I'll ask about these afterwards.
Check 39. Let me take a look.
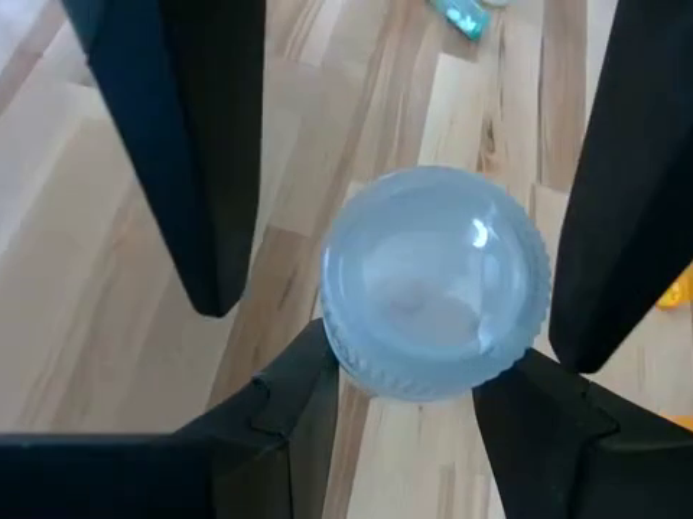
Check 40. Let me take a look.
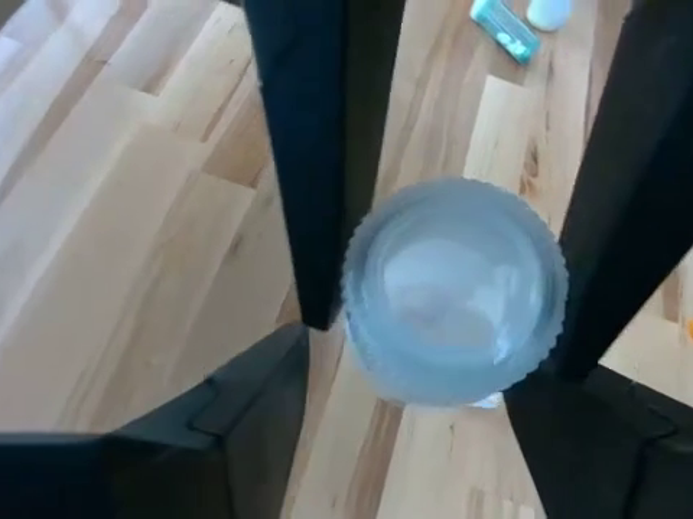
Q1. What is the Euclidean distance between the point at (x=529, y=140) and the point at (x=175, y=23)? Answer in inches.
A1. 11in

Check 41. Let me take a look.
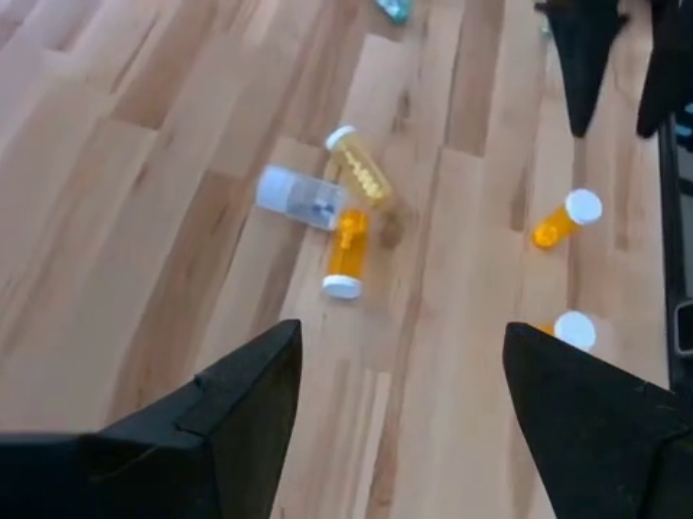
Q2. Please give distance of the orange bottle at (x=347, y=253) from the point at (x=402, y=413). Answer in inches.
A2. 5in

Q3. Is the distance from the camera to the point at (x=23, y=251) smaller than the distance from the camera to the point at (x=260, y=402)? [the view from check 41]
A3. no

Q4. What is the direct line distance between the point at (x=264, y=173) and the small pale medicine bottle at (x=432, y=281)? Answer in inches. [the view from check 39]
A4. 10in

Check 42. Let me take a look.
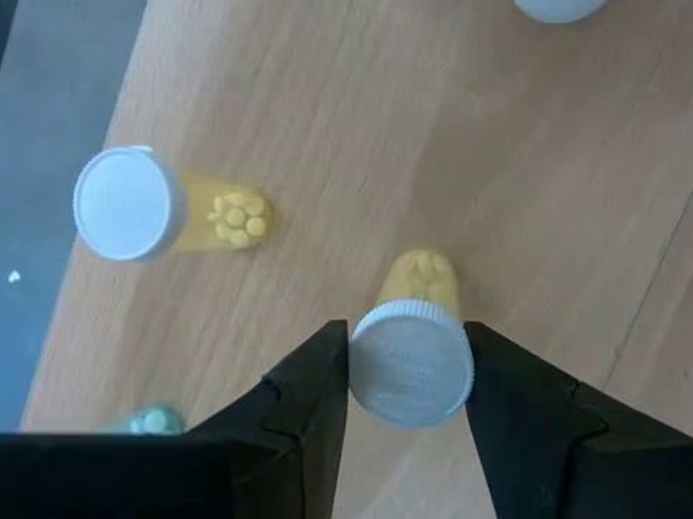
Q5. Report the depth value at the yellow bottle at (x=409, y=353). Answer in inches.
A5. 4in

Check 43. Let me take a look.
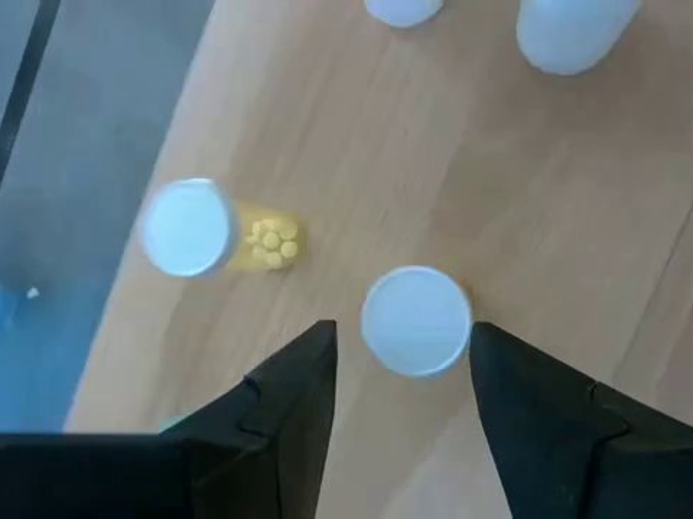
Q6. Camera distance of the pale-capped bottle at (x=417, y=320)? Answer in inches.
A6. 4in

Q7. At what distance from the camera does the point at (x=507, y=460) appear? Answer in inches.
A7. 3in

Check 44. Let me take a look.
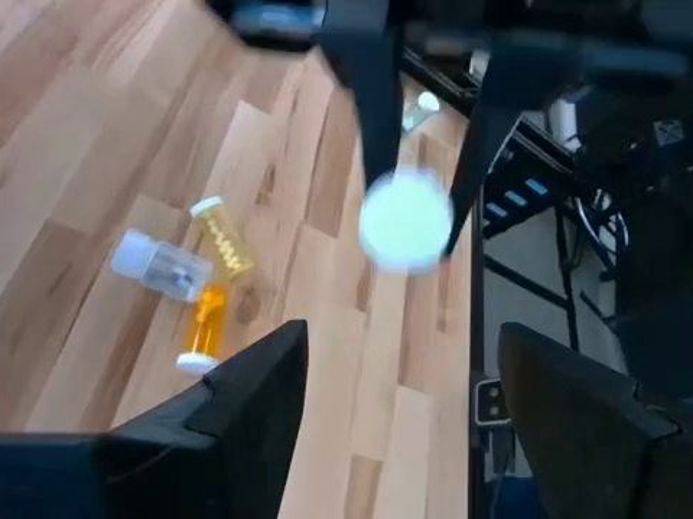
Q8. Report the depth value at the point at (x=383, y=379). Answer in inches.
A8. 17in

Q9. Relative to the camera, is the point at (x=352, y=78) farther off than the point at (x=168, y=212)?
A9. no

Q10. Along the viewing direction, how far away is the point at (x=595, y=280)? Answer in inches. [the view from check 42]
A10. 6in

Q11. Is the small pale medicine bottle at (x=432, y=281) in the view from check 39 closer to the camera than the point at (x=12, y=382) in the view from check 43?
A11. yes

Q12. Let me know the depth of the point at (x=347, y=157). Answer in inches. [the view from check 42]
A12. 6in

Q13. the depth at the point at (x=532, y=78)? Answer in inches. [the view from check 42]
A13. 6in

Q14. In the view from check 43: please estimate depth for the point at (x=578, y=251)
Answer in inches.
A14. 6in

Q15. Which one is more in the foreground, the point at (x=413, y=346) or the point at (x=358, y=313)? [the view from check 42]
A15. the point at (x=413, y=346)

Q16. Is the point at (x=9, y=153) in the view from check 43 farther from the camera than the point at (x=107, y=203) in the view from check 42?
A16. yes

